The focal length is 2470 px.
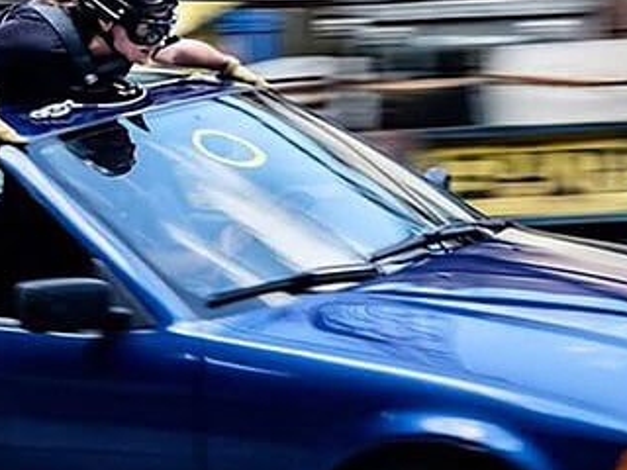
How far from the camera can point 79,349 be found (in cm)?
606

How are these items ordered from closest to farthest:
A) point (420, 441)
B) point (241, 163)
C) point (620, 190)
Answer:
point (420, 441), point (241, 163), point (620, 190)

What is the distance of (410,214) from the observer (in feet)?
22.7

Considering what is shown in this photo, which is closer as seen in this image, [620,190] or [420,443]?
[420,443]

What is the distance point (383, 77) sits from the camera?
9821mm

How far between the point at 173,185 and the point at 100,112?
35cm

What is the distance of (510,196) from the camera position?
952 centimetres

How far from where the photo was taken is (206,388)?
19.3ft

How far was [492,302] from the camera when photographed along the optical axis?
609cm

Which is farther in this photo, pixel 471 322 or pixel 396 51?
pixel 396 51

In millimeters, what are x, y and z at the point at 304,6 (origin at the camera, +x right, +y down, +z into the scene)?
(-35, -919, 9972)

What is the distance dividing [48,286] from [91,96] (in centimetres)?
96

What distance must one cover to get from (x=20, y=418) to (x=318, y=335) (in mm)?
802

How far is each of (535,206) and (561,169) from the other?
0.17 metres

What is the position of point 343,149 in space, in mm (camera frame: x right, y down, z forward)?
(88, -246, 7129)

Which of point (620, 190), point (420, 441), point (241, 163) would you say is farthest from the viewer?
point (620, 190)

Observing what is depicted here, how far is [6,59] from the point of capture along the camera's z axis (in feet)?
22.0

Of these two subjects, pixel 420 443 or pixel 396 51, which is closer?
pixel 420 443

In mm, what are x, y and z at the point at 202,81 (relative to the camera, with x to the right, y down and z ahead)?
(-320, -445, 7182)

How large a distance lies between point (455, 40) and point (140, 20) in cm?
313

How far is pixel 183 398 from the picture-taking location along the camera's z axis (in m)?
5.92

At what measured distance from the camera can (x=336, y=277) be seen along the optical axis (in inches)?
248

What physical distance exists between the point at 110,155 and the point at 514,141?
3311mm
